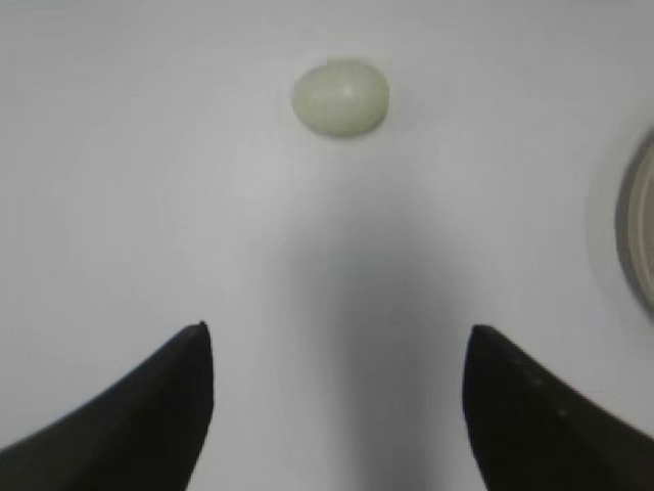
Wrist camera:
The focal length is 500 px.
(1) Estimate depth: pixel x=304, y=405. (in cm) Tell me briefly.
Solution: From where the picture was taken, pixel x=304, y=405 is about 34.4 cm away.
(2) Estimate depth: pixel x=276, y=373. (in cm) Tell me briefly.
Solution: From where the picture was taken, pixel x=276, y=373 is about 34.3 cm away.
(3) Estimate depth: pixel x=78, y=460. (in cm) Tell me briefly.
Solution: From where the picture was taken, pixel x=78, y=460 is about 6.7 cm away.
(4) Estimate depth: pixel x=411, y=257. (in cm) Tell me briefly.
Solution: From where the picture was taken, pixel x=411, y=257 is about 34.1 cm away.
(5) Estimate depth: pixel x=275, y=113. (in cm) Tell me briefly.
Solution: From where the picture was taken, pixel x=275, y=113 is about 33.8 cm away.
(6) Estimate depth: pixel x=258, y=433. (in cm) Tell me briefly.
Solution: From where the picture was taken, pixel x=258, y=433 is about 34.4 cm away.
